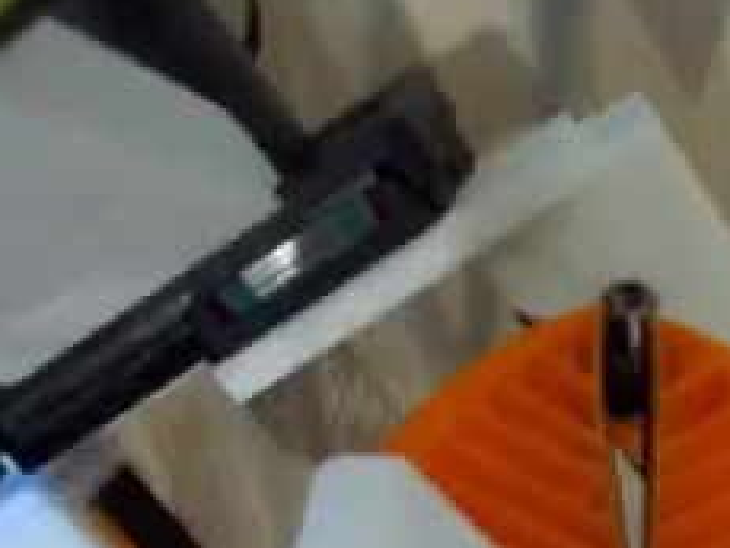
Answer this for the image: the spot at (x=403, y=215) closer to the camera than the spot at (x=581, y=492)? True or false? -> False
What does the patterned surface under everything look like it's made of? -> It looks like wood, or a wood-effect material.
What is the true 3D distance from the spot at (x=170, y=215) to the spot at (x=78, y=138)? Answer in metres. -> Approximately 0.030 m
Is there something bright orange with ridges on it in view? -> Yes, at the lower right.
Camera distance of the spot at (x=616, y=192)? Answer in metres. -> Approximately 0.199 m
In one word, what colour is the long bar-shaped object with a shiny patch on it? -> Black
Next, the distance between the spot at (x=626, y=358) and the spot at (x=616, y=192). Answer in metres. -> Approximately 0.036 m
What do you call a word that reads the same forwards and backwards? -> A palindrome
